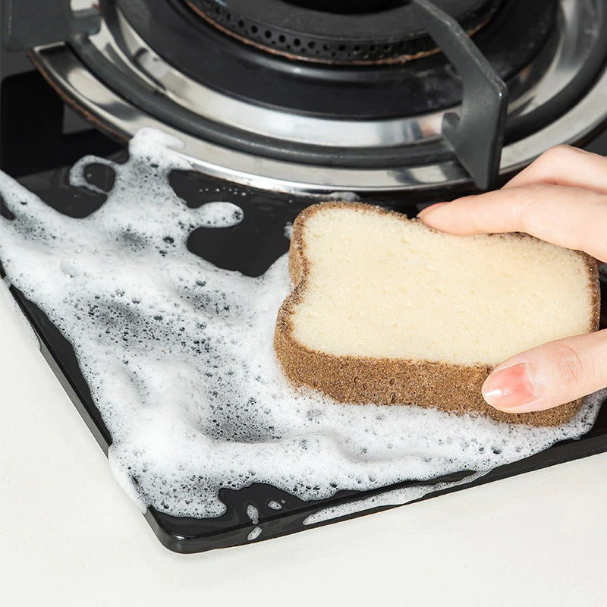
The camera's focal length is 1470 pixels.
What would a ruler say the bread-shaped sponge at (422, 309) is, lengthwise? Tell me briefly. Estimated 4.1 inches.
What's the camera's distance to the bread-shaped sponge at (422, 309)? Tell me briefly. It's about 18.9 inches away.
